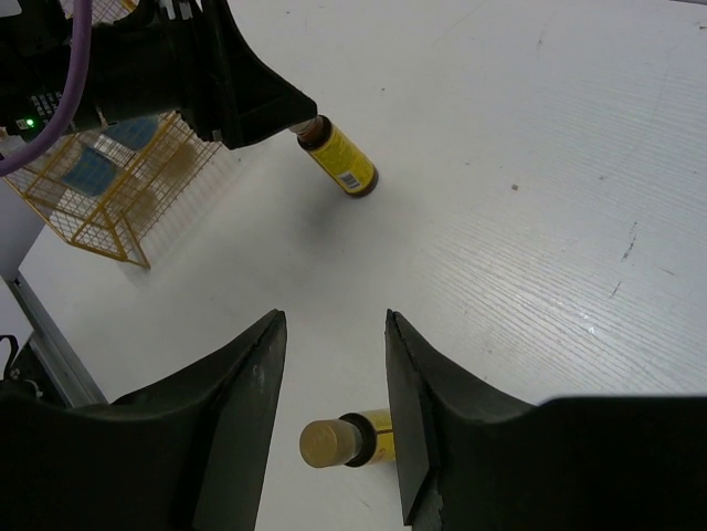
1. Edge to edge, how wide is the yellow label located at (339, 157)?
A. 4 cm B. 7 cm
A
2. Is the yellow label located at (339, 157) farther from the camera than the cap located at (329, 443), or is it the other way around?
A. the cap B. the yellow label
B
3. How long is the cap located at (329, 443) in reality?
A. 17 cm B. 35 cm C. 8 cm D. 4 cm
D
